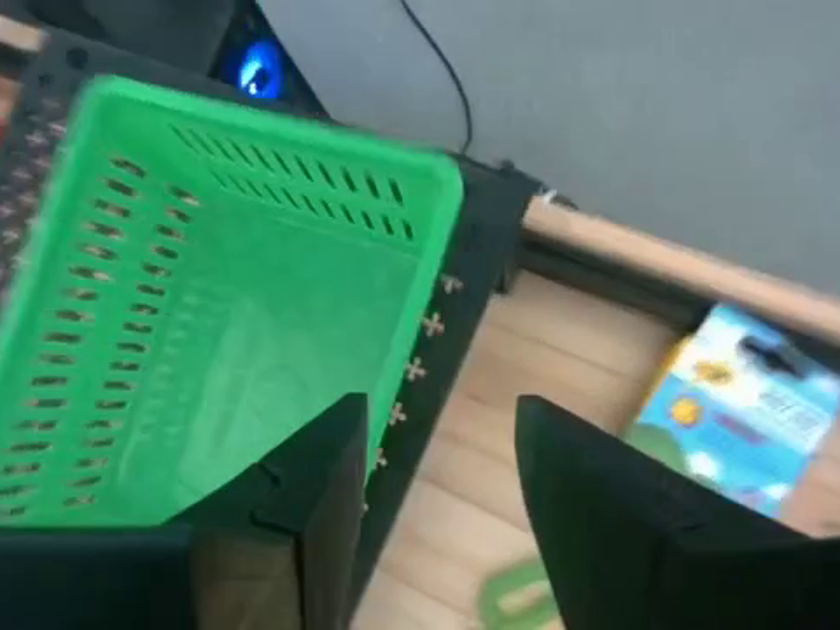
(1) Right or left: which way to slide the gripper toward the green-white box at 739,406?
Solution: Right.
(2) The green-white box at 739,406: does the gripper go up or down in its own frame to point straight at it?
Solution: Down.
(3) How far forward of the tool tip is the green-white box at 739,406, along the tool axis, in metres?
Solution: ~0.139 metres.
